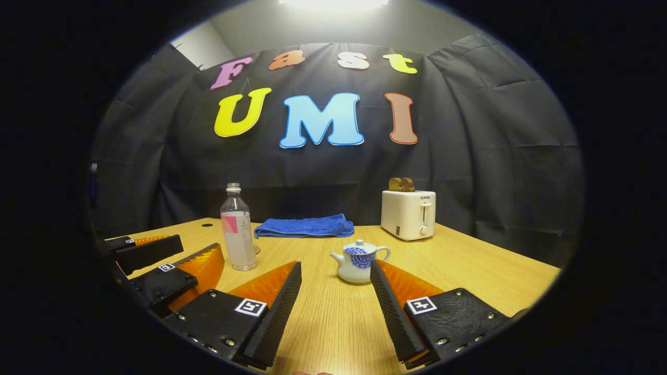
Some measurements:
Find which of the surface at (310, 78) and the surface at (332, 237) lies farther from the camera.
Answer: The surface at (310, 78), I'd say.
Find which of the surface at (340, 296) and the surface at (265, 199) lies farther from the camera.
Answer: The surface at (265, 199), I'd say.
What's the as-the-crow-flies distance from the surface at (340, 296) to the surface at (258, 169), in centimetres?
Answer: Roughly 63.6 cm.
